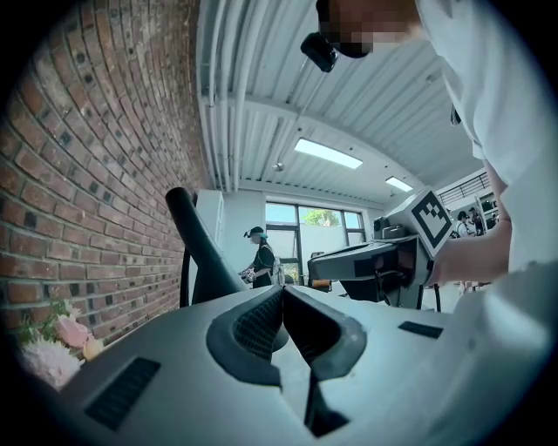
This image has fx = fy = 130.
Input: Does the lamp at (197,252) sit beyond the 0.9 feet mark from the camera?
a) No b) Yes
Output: a)
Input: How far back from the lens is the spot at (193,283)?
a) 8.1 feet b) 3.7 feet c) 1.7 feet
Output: b)
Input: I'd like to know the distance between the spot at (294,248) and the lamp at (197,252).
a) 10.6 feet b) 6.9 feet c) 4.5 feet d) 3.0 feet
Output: a)
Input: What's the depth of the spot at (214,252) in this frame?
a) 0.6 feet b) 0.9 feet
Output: a)
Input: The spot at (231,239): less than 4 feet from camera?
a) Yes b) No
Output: b)
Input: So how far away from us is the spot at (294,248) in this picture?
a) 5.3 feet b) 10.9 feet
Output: b)
